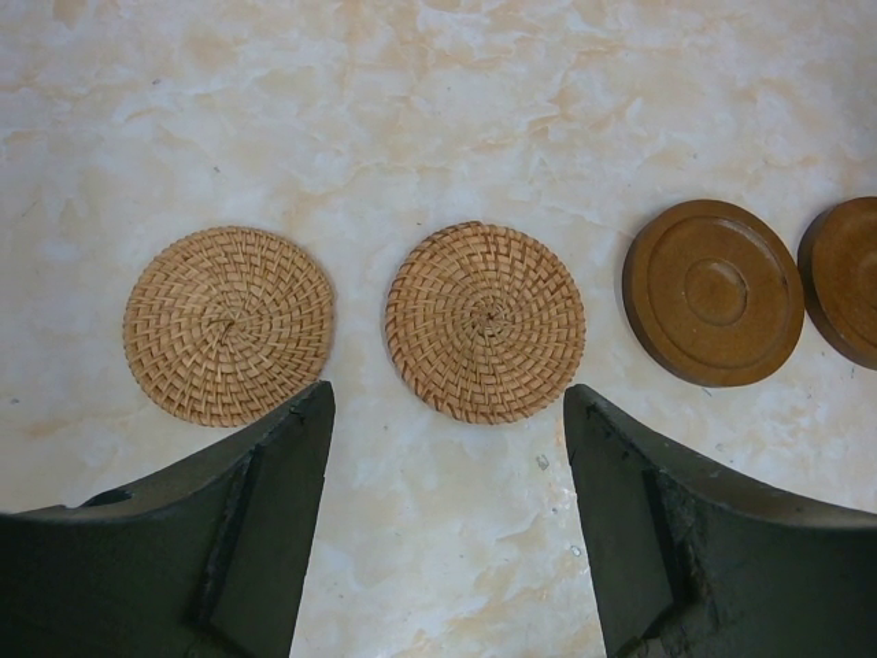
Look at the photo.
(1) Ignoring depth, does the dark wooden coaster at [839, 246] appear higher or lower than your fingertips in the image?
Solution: higher
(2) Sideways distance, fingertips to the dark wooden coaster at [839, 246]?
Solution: right: 23.8 centimetres
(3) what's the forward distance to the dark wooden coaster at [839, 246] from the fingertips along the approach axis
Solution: 16.9 centimetres
